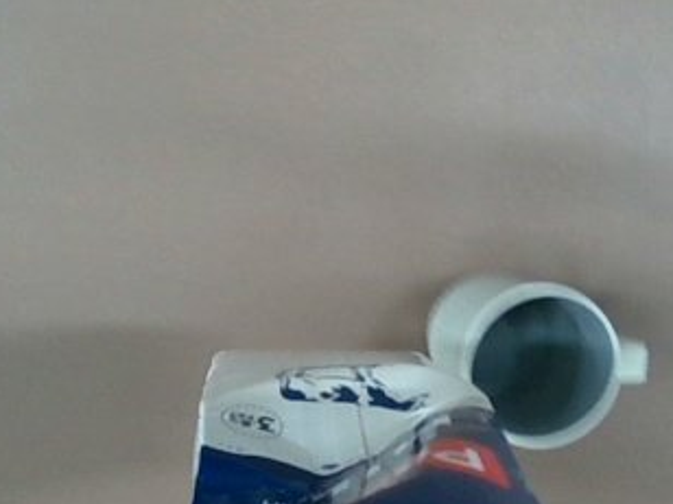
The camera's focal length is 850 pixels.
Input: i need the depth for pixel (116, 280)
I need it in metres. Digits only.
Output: 0.479
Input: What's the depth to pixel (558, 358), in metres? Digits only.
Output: 0.470
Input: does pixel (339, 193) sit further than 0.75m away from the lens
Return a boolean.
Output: False
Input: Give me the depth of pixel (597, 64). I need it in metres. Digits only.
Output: 0.496
